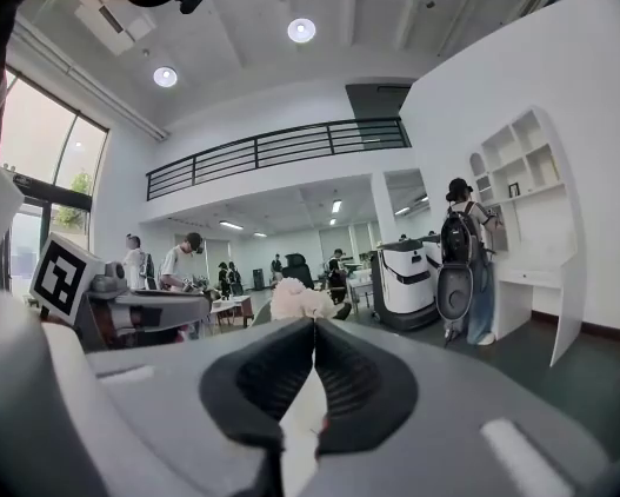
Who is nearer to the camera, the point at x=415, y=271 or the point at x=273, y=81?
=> the point at x=415, y=271
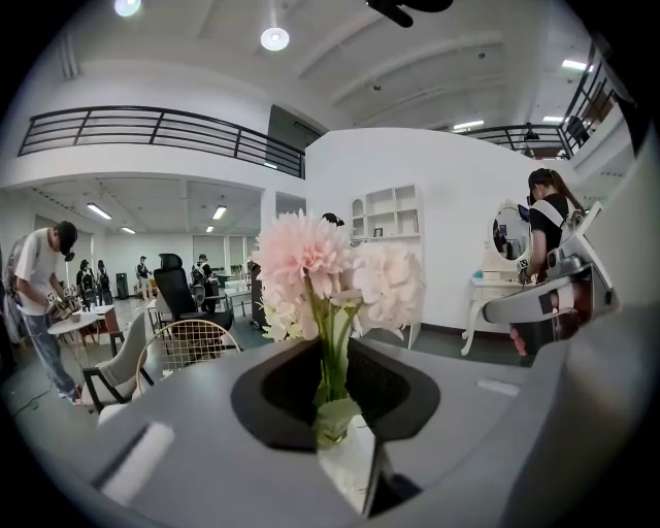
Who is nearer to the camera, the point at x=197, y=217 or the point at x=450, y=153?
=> the point at x=450, y=153
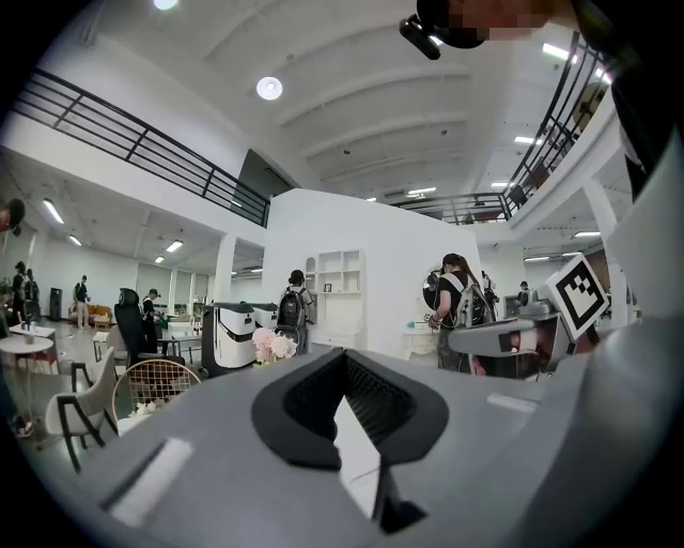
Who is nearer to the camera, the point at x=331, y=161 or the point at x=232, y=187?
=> the point at x=232, y=187
